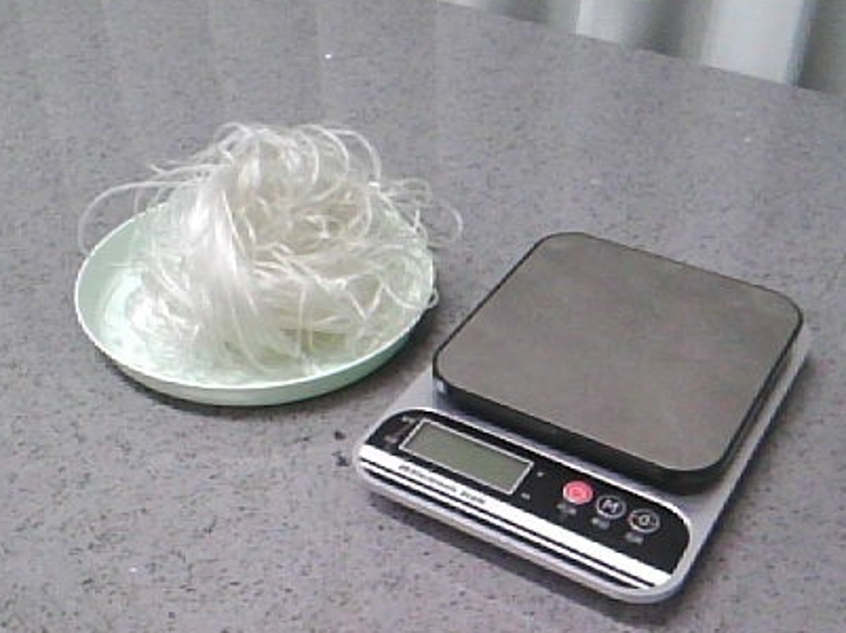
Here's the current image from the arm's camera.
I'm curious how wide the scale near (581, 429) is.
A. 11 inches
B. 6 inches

B. 6 inches

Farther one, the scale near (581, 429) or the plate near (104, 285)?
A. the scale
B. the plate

B. the plate

